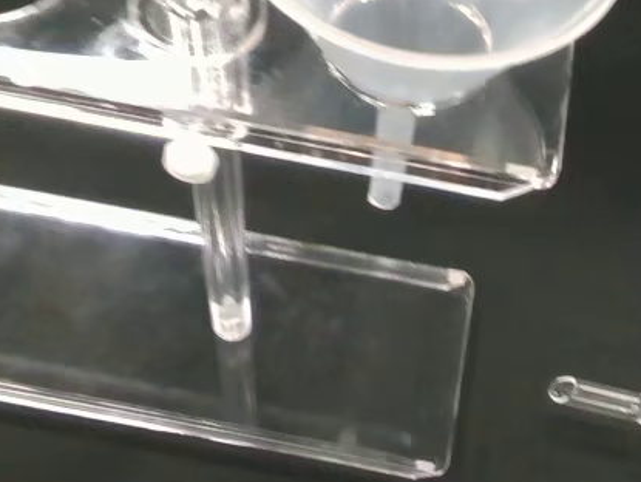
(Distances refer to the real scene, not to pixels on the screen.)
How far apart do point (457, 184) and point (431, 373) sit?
0.176m

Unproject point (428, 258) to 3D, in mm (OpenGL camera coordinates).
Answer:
(49, -8, -427)

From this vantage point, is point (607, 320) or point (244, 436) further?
point (607, 320)

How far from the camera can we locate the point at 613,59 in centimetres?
50.0

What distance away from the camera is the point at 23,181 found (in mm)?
443

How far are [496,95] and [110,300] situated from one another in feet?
0.741

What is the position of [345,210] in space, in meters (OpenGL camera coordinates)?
(0.012, 0.014, -0.440)

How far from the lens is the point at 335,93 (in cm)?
24.0

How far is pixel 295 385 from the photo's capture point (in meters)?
0.390

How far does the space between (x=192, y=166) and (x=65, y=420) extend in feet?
0.530

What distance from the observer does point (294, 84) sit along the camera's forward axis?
0.243 m

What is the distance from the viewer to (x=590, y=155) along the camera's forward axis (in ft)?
1.522

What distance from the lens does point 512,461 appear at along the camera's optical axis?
0.376 metres

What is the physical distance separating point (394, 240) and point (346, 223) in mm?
24

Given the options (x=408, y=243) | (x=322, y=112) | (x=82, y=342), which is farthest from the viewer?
(x=408, y=243)

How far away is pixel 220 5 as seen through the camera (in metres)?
0.250

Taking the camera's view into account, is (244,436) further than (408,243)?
No

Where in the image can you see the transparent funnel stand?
[331, 382]
